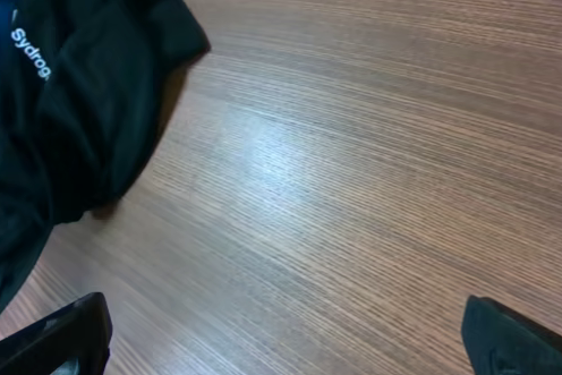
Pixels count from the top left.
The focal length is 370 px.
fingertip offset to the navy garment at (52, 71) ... Left: 23.9 centimetres, then up: 1.8 centimetres, then forward: 29.4 centimetres
